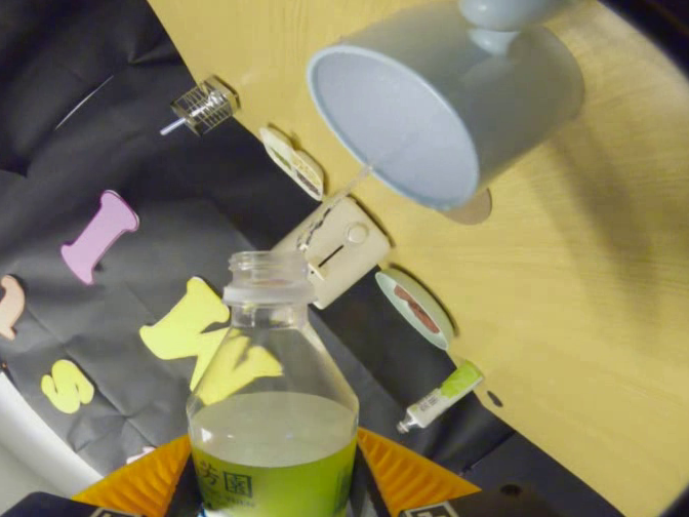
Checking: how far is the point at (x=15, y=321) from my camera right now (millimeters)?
Approximately 725 millimeters

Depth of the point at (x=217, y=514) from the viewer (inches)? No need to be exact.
Approximately 3 inches

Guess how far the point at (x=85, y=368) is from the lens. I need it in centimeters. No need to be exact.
Approximately 76 centimeters

